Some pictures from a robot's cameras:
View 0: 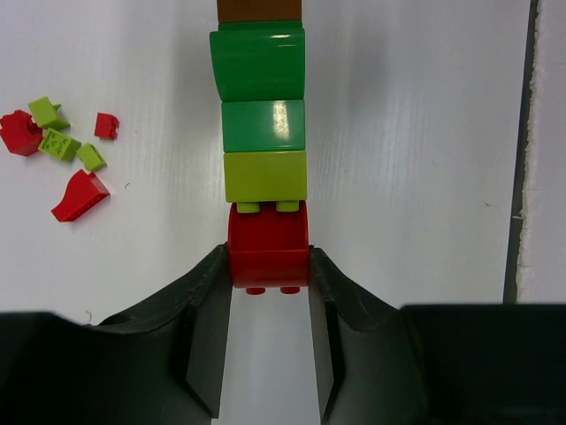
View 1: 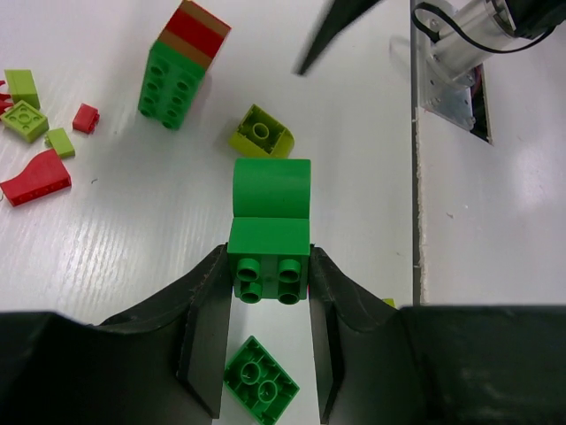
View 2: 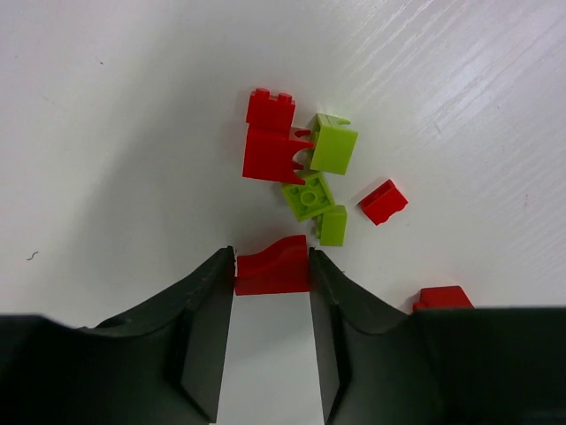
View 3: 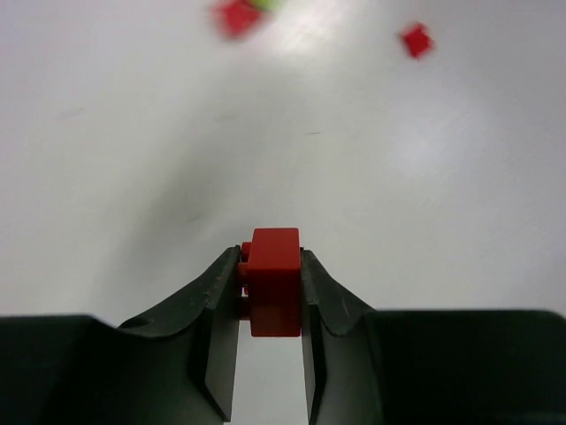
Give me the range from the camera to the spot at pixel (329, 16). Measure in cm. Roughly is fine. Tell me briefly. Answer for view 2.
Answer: About 11 cm from the camera.
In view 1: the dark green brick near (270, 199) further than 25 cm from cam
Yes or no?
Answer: no
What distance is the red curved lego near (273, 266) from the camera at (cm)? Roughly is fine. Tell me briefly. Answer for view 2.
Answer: About 14 cm from the camera.
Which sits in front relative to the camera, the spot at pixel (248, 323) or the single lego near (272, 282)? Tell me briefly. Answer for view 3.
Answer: The single lego near (272, 282) is closer.
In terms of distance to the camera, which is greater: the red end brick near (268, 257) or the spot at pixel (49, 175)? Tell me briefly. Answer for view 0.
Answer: It's the spot at pixel (49, 175).
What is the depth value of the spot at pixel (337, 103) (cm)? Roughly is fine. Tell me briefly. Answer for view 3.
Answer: Looks like 21 cm.
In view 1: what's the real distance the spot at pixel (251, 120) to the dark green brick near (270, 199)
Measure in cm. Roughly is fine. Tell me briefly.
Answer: approx 14 cm
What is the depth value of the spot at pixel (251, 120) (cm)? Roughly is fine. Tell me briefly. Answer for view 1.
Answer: 27 cm, roughly.
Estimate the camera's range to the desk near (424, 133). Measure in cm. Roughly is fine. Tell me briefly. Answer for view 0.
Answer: The depth is 25 cm.
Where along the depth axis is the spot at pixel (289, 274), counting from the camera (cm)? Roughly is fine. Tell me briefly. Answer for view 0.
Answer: 14 cm from the camera.
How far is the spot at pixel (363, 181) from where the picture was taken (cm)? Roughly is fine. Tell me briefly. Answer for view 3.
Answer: About 23 cm.
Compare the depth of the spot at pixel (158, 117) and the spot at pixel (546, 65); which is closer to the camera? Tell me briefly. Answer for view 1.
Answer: The spot at pixel (158, 117) is the nearer one.
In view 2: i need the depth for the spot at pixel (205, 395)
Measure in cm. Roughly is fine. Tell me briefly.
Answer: Somewhere near 9 cm.
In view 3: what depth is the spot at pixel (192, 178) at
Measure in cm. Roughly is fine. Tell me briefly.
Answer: That's 22 cm.
